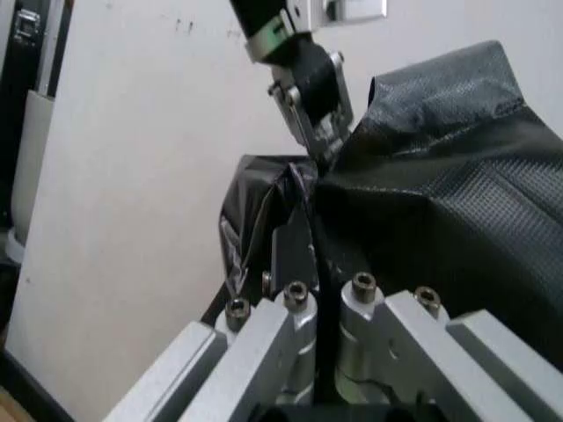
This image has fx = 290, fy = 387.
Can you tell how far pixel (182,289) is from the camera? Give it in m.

around 0.497m

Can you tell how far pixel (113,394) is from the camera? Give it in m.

around 0.543m

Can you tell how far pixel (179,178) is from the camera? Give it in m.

around 0.509m

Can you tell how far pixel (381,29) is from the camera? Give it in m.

around 0.397m

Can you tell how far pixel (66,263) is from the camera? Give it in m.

around 0.604m

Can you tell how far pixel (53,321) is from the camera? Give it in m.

around 0.611m

